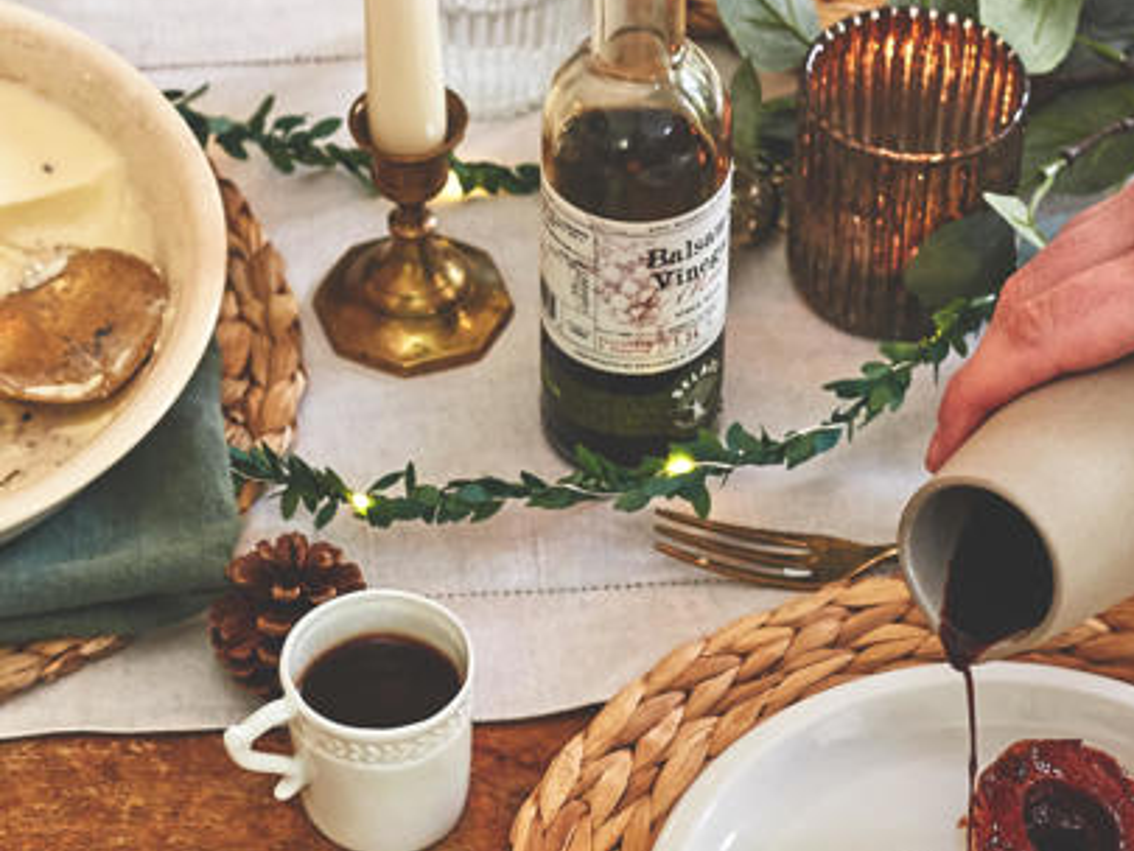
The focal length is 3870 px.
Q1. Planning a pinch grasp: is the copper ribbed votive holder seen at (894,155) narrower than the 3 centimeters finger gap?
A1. no

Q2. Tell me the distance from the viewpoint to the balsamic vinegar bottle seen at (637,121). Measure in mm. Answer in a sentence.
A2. In this image, the depth of the balsamic vinegar bottle seen at (637,121) is roughly 1188 millimeters.

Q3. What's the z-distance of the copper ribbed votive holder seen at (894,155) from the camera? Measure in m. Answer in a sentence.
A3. The copper ribbed votive holder seen at (894,155) appears at a camera distance of 1.253 meters.

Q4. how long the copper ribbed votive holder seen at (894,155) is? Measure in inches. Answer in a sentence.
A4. The maximum extent of the copper ribbed votive holder seen at (894,155) is roughly 4.3 inches.

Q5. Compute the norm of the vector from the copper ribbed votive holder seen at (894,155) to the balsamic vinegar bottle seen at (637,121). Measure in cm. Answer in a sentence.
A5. Measured point to point, the copper ribbed votive holder seen at (894,155) and the balsamic vinegar bottle seen at (637,121) are 10.3 centimeters apart.

